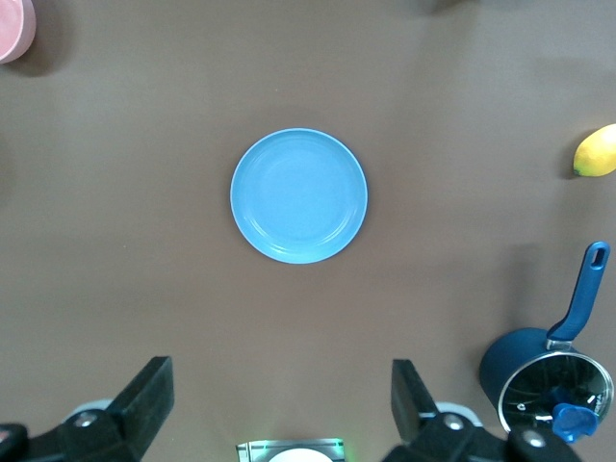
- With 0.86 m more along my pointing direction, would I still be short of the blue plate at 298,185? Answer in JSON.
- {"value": false}
